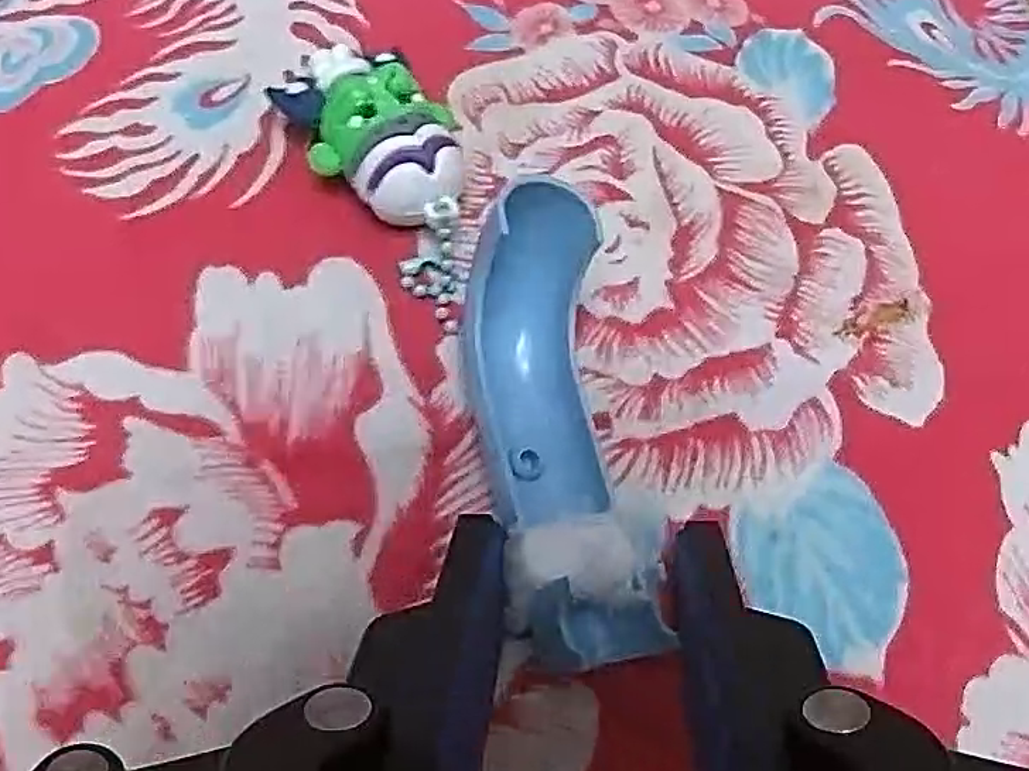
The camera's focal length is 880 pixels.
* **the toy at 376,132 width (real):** 23mm
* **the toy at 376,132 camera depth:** 152mm
